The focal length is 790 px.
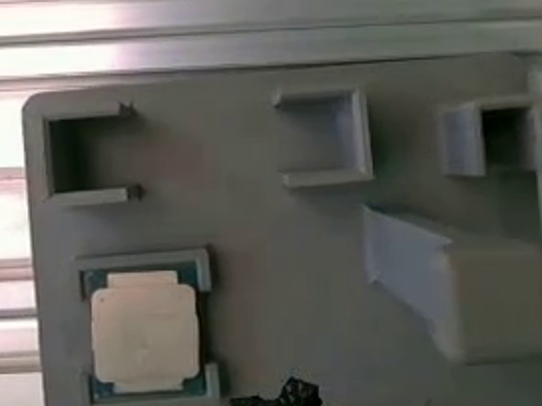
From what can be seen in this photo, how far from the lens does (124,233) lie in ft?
1.10

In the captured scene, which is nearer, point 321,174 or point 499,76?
point 321,174

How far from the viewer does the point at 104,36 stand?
1.107ft

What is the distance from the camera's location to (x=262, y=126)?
13.28 inches

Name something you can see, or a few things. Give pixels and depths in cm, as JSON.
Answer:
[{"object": "cpu", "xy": [142, 333], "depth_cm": 32.5}]

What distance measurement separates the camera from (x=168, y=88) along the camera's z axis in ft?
1.10

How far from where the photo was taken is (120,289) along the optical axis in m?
0.32

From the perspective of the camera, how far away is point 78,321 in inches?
13.25

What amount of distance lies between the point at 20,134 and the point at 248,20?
0.11 meters

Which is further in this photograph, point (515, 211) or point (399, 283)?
point (515, 211)

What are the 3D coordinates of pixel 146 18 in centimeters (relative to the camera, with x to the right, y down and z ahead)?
(-5.4, -8.1, 33.8)

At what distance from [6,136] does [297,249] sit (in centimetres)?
13.5

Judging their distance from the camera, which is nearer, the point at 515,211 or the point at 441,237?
the point at 441,237

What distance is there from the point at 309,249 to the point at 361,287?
0.090 feet

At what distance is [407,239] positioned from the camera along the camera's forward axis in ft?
0.90

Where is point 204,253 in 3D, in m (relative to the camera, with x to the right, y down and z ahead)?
(-0.028, 0.020, 0.327)

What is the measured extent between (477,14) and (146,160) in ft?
0.52

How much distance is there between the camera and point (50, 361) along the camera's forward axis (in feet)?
1.11
